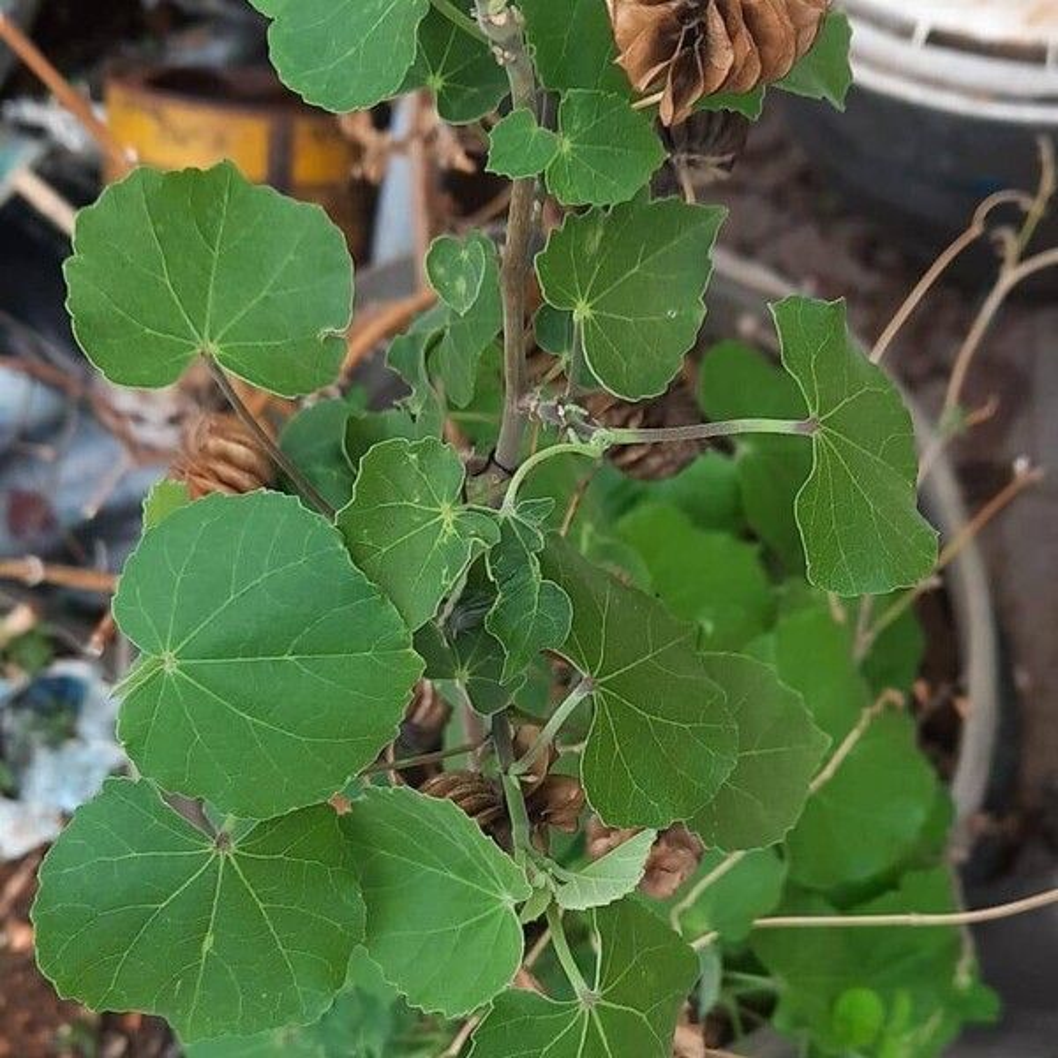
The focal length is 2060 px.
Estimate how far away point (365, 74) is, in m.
0.281
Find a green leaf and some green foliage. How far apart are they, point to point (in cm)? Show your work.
Green leaf: pixel (198, 914), depth ≈ 30.4 cm
Green foliage: pixel (210, 283), depth ≈ 31.2 cm
Difference in the image plane ≈ 9.4 cm
Depth difference = 31.2 - 30.4 = 0.8 cm
Total distance = √(difference in the image plane² + depth difference²) = √(9.4² + 0.8²) = 9.4 cm
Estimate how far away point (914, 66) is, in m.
0.518
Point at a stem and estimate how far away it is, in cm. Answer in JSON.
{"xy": [707, 431], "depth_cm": 29.1}
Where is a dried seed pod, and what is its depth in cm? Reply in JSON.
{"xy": [649, 418], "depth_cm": 34.7}
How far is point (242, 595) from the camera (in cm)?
29.2
